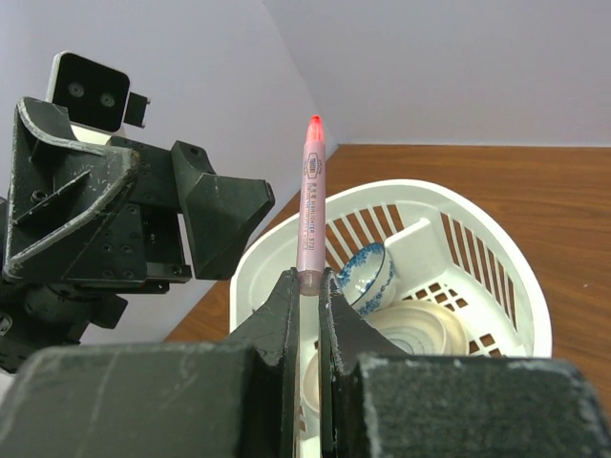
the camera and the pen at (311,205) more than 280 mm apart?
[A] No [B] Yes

A

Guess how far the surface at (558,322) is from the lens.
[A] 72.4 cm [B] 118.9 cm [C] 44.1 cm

C

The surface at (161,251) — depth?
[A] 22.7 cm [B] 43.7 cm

A

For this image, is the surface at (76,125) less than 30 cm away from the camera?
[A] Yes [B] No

A

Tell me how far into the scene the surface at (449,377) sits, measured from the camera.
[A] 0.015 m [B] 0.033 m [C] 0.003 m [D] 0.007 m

B

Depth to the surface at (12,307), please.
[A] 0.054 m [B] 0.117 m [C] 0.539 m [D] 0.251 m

D

